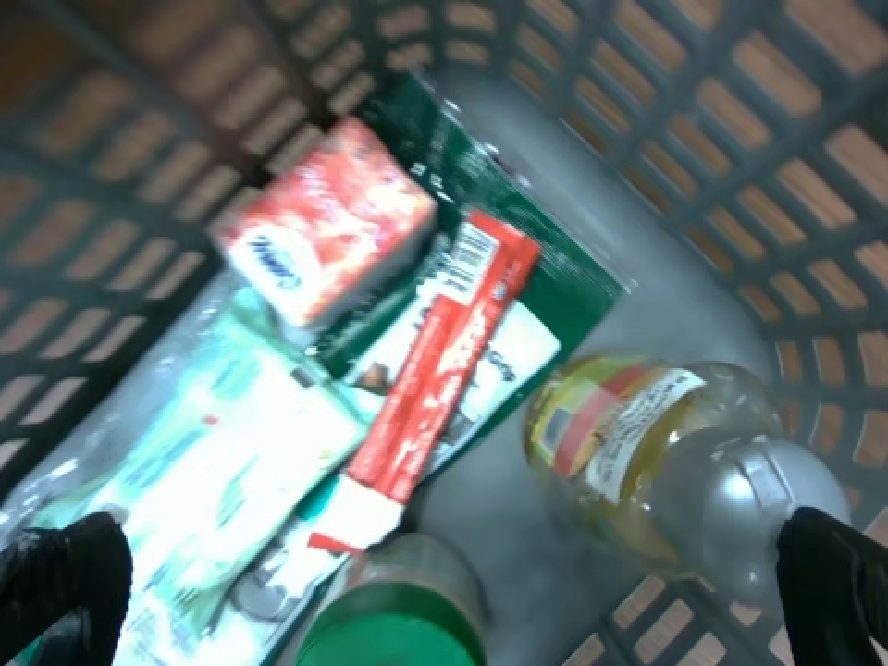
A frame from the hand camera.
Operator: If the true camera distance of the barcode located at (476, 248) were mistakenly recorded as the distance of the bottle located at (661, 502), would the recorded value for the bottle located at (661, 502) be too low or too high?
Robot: too high
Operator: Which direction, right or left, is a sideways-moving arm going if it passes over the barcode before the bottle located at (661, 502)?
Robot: right
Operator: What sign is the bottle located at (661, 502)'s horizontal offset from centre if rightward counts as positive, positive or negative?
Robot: positive
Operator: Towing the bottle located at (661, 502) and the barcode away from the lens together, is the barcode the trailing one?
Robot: no
